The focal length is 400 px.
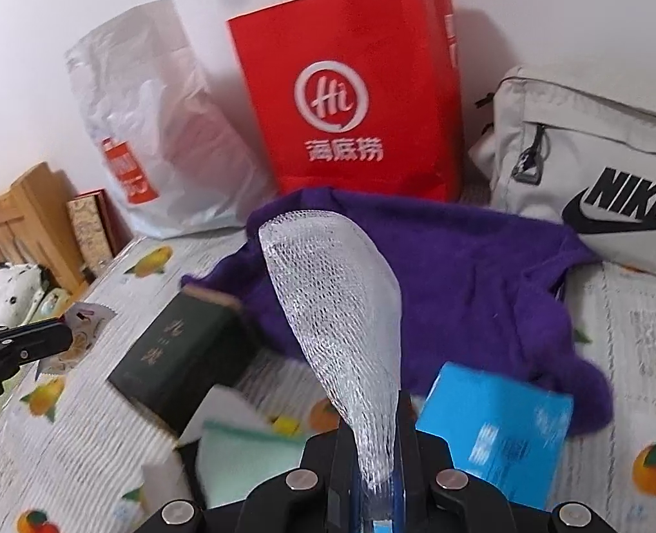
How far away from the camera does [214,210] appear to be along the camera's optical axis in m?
0.51

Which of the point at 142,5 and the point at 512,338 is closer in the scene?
the point at 512,338

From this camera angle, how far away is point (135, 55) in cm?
37.9

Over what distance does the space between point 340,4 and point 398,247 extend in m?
0.27

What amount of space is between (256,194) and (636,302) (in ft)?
1.57

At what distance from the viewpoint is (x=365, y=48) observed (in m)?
0.35

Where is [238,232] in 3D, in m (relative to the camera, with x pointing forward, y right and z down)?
(0.536, -0.123, -0.047)

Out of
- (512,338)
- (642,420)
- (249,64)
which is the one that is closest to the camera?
(642,420)

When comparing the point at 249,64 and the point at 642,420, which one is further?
the point at 249,64

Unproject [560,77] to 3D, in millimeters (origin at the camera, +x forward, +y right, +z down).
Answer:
(316, 224, -197)

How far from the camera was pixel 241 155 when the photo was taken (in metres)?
0.51

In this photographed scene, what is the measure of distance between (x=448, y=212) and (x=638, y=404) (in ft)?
0.89

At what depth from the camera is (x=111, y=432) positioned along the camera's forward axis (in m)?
0.32

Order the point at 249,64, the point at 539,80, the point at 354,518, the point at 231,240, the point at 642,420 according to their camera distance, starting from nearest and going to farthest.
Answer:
the point at 354,518
the point at 642,420
the point at 539,80
the point at 249,64
the point at 231,240

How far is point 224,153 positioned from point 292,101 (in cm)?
12.0

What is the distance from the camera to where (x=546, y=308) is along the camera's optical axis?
280mm

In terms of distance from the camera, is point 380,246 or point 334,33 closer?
point 334,33

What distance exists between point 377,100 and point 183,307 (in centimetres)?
27.8

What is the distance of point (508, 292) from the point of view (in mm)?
332

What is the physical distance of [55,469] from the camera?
0.974 feet

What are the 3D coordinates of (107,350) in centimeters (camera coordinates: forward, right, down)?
(41.8, -26.8, 9.3)

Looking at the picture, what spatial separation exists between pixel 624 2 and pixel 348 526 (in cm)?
56.0

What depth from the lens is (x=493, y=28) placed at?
395mm
